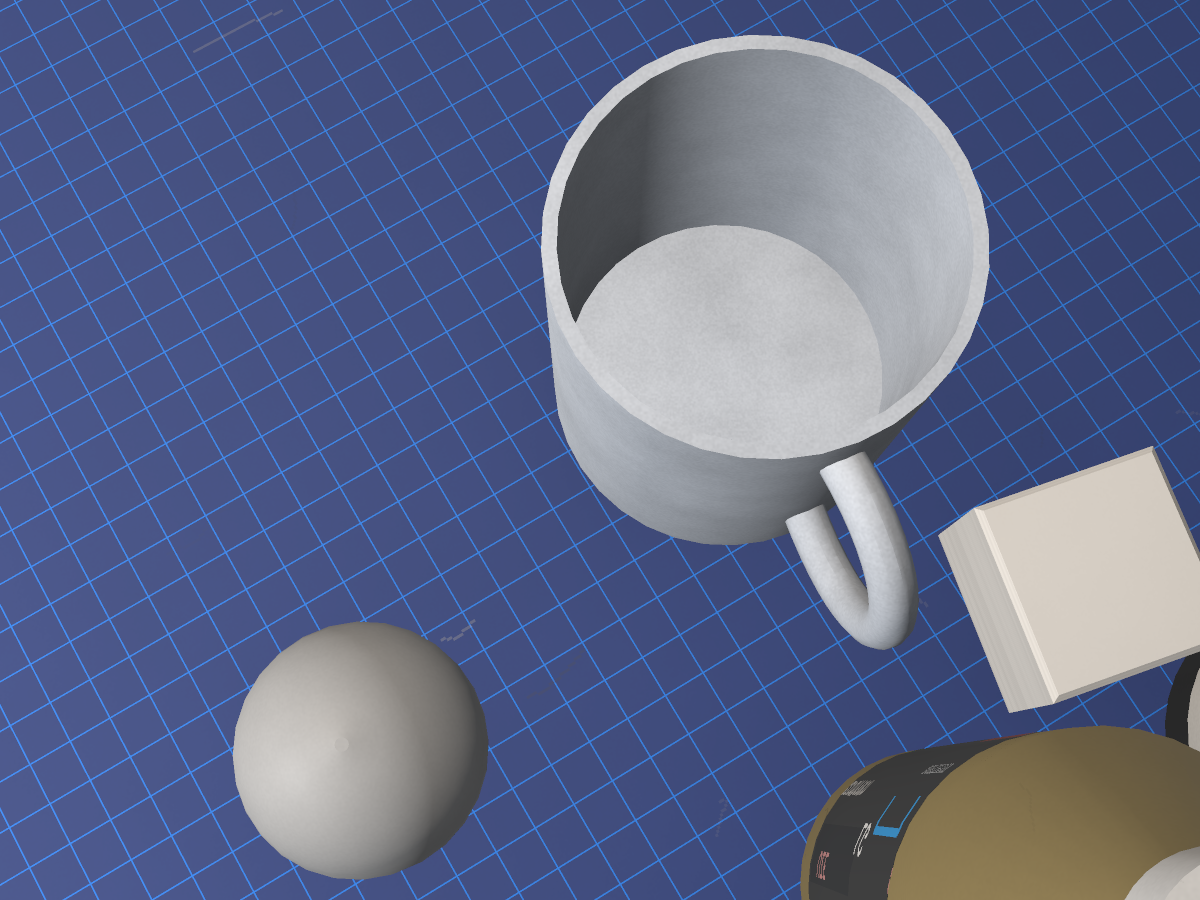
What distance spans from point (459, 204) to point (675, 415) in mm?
81

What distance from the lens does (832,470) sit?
0.302 metres

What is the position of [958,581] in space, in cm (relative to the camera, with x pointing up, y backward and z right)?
(-3.3, -38.0, 8.9)

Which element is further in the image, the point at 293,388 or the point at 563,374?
the point at 293,388

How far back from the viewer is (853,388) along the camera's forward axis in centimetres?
39.0

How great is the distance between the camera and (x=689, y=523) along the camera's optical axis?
1.190 ft

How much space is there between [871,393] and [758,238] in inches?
1.97

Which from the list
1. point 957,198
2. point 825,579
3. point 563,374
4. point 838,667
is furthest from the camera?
point 838,667

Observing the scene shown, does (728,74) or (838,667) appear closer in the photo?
(728,74)

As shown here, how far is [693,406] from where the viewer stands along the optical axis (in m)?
0.389

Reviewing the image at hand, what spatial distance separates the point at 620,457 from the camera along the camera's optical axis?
0.331m

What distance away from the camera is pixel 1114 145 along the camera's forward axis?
40.9 centimetres

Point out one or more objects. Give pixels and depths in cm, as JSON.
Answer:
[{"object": "ball", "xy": [360, 750], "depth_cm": 31.9}]

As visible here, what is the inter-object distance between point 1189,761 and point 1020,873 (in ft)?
0.122

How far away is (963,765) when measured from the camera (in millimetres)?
262

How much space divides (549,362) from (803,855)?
137mm

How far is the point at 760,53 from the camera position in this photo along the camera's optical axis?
1.008ft

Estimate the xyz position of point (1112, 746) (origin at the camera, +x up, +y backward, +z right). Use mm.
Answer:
(-46, -240, 80)
